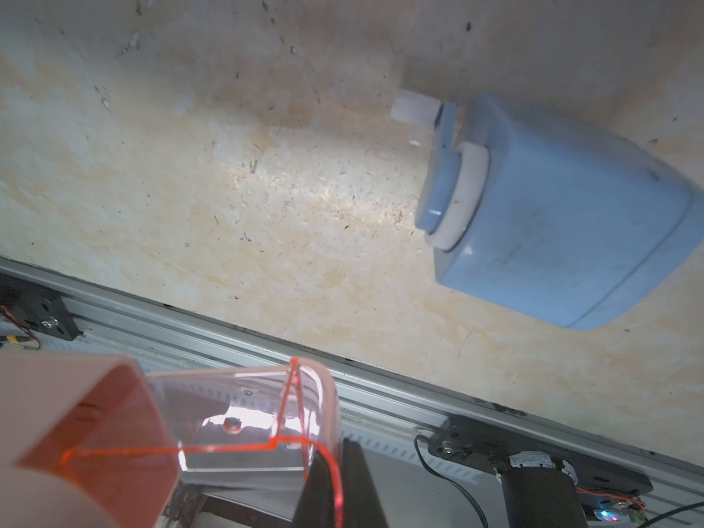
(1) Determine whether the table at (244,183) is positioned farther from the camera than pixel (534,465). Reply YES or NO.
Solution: NO
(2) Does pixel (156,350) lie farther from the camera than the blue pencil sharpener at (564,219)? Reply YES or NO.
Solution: YES
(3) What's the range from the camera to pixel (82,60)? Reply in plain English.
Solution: Along the camera's viewing axis, pixel (82,60) is 16.0 centimetres out.
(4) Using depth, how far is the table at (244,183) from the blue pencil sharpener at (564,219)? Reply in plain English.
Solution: The real-world distance between the table at (244,183) and the blue pencil sharpener at (564,219) is approximately 16.6 centimetres.
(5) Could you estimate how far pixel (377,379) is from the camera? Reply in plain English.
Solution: The z-distance from the camera to pixel (377,379) is 28.2 centimetres.
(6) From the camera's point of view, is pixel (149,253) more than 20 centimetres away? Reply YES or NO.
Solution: YES
